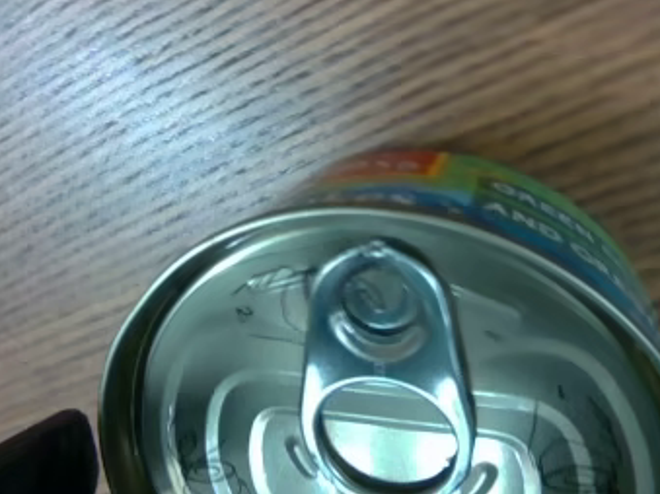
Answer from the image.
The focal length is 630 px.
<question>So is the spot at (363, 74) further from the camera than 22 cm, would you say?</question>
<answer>no</answer>
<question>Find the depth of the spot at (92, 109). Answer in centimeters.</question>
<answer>11.0 cm</answer>
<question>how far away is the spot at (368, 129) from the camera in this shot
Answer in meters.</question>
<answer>0.095 m</answer>
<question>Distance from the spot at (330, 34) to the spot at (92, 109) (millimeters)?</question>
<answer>45 mm</answer>
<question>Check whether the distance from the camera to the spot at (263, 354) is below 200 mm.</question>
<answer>yes</answer>
